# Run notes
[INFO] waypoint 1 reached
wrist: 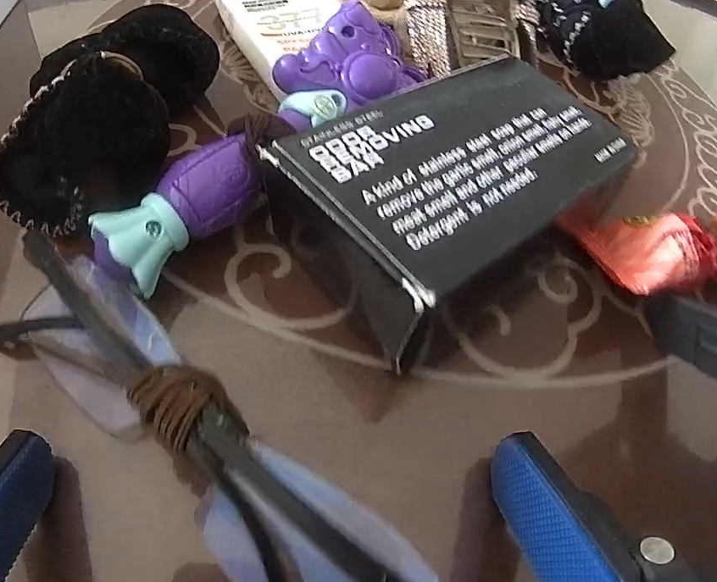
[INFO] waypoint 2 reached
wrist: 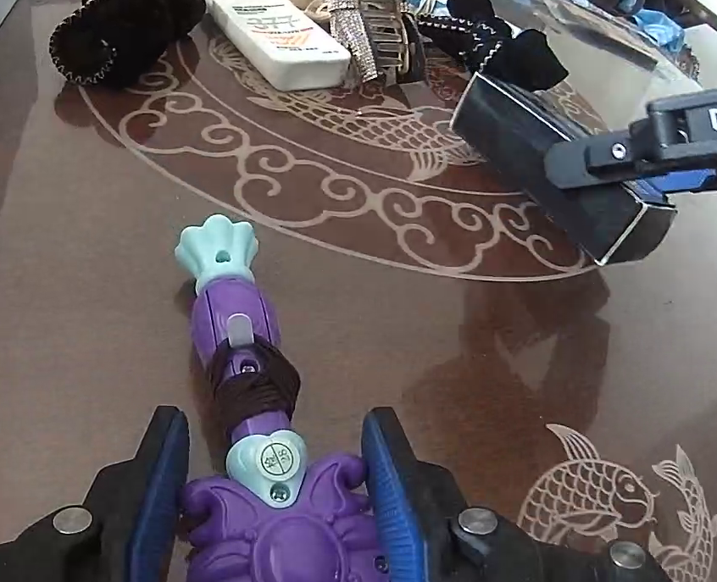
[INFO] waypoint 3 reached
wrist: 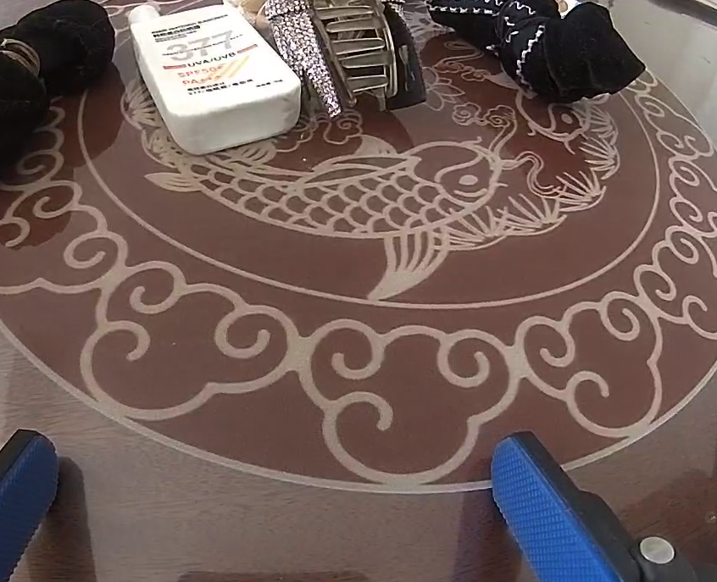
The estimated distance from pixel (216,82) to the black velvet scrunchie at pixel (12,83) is 7.4cm.
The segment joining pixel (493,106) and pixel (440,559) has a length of 17.6cm.
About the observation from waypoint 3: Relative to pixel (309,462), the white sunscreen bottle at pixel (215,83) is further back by 5.4cm.
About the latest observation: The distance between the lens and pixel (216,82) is 16.8cm.
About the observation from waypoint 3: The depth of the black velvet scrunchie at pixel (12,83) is 14.0cm.
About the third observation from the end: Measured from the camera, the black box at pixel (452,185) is 12.1cm away.
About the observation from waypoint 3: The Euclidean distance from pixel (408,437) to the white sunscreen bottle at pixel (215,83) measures 13.3cm.
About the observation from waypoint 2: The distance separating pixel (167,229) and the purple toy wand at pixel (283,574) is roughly 12.3cm.
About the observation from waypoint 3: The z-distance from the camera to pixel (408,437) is 12.1cm.
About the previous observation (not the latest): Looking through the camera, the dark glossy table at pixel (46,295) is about 13.8cm away.
